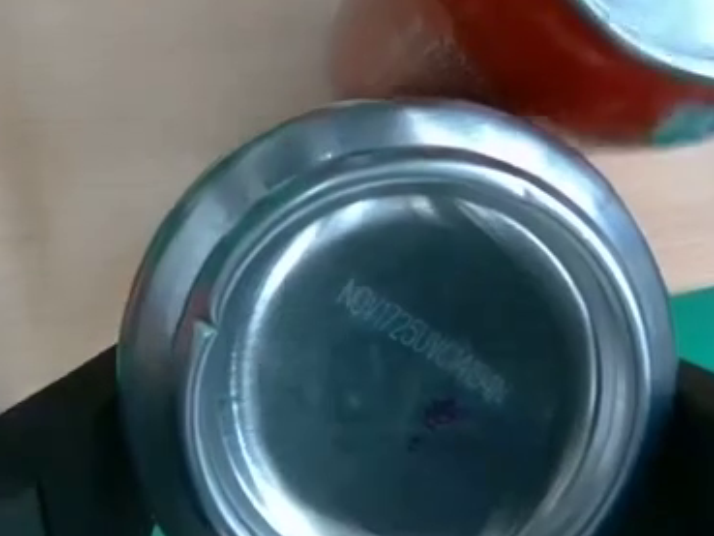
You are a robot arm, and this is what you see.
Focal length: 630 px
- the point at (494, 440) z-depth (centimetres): 7.8
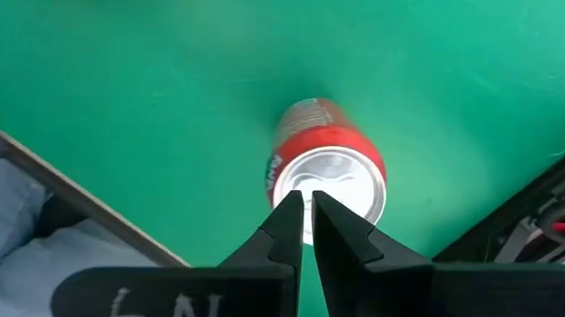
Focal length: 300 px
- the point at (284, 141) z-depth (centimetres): 15.7
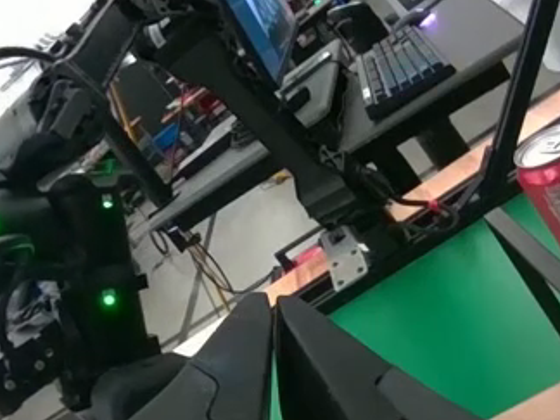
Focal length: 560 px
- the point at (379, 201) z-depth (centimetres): 70.4
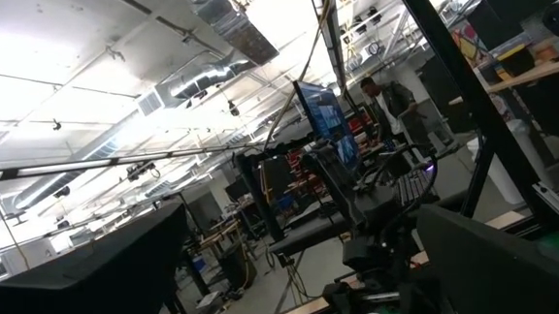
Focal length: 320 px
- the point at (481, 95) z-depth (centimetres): 66.5
